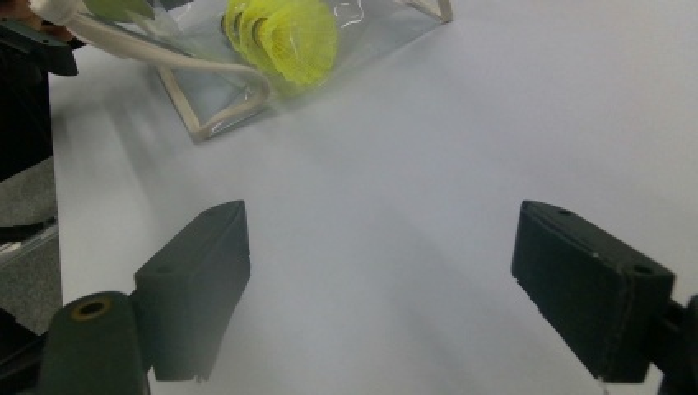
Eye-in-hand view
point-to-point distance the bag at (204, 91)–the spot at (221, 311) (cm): 28.2
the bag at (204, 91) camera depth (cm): 31.4
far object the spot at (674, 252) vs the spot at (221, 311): spot at (674, 252)
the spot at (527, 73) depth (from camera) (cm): 26.0
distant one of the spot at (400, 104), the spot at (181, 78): spot at (181, 78)
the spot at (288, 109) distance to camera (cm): 28.5
